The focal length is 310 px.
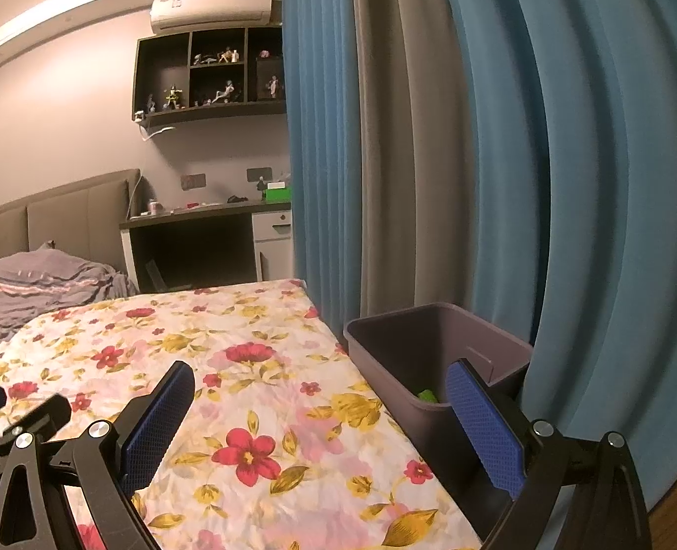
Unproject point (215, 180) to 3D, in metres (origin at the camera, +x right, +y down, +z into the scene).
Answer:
(-0.823, -0.649, 1.896)

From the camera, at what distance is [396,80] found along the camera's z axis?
527 millimetres

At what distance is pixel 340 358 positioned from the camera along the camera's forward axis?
45.7cm

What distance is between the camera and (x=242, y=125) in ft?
6.05

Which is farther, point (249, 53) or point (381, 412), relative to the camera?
point (249, 53)

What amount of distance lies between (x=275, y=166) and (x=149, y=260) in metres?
1.05

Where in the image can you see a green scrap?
[427,396]

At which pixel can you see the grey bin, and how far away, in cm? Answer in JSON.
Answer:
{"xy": [420, 352], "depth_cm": 55.3}

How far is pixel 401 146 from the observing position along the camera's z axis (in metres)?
0.56

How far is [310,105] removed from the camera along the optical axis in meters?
1.04

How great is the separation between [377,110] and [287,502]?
2.107 ft

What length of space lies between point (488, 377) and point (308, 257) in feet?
3.20

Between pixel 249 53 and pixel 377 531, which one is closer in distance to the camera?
pixel 377 531

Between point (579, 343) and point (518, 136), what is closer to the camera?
point (579, 343)

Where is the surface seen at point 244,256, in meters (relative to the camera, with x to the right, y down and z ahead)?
(-0.523, -0.104, 1.660)

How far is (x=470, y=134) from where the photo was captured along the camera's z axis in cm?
45.5

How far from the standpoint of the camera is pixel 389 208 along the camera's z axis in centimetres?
61.1

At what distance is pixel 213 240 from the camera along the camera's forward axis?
1.65m

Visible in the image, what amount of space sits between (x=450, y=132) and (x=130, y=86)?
7.122 ft
